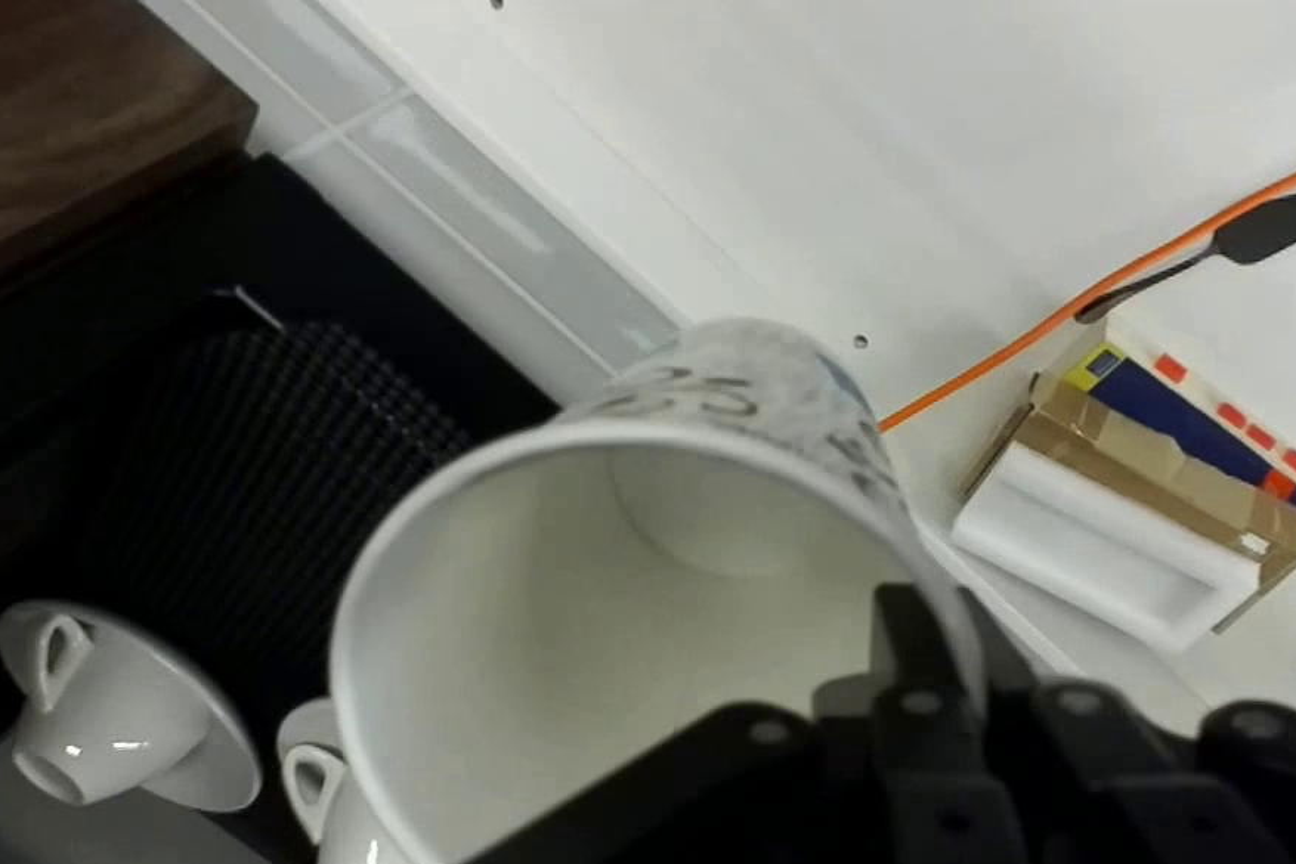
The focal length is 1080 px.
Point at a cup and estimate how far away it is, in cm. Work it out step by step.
Position in the image: (113, 721)
Edges: (25, 665), (159, 771)
Apparent span = √((159 - 25)² + (771 - 665)²) = 171 px
Real span ≈ 6.2 cm
Distance = focal length × real span / apparent span = 1080 × 6.2 / 171 = 39.2 cm
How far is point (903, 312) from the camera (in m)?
0.968
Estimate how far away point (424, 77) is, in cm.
89.3
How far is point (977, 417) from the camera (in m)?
0.985
